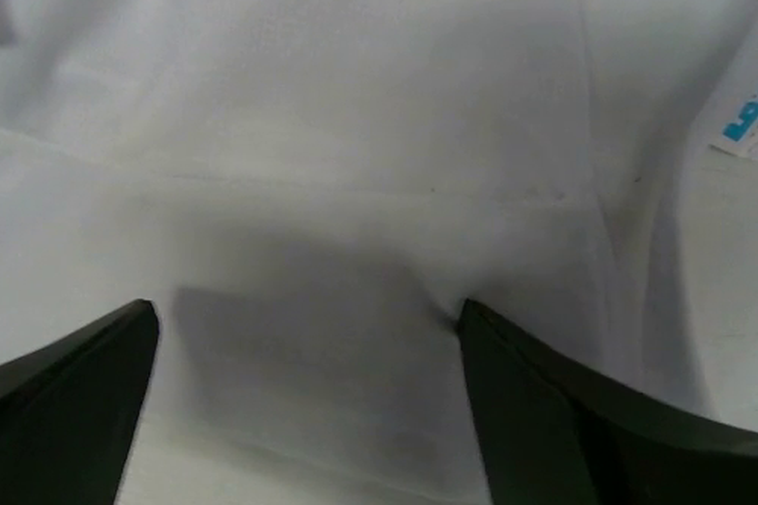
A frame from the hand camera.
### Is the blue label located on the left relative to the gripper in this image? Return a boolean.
False

